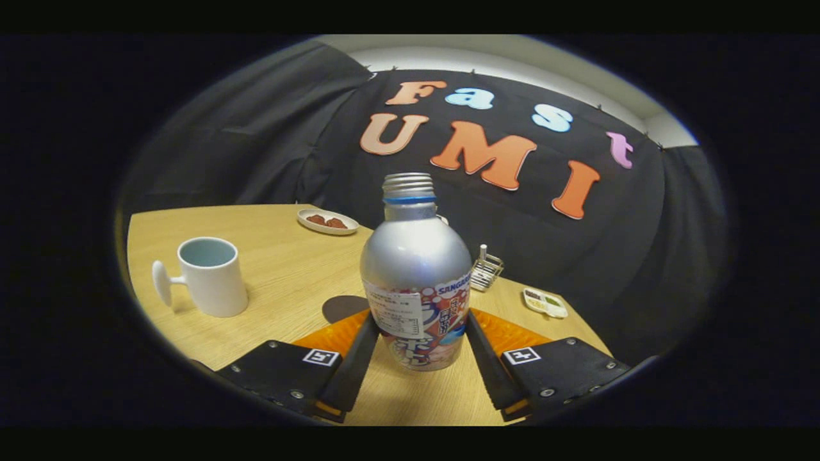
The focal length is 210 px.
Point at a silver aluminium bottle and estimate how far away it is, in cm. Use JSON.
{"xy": [417, 255], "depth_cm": 10.1}
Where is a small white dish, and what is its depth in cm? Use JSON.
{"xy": [545, 302], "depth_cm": 55.4}
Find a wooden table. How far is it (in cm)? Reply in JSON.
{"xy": [288, 268], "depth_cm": 32.7}
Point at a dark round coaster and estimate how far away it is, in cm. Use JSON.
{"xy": [341, 308], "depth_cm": 28.3}
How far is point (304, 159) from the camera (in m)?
0.895
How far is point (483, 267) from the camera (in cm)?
54.0
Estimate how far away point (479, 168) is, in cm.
76.4
